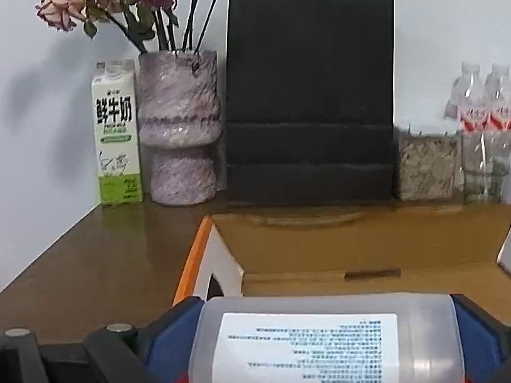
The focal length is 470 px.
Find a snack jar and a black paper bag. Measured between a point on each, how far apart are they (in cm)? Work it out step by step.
Snack jar: at (428, 165), depth ~ 73.7 cm
Black paper bag: at (309, 98), depth ~ 70.0 cm
Gap in the image plane ~ 21.3 cm
Depth gap = 73.7 - 70.0 = 3.7 cm
Straight-line distance = sqrt(gap in the image plane**2 + depth gap**2) = sqrt(21.3**2 + 3.7**2) = 21.6 cm
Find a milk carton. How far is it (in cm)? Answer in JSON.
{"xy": [117, 133], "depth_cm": 70.2}
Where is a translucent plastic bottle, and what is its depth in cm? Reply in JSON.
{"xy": [330, 363], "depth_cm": 11.9}
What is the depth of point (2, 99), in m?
0.76
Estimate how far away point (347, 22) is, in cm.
67.3
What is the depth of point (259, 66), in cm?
68.5
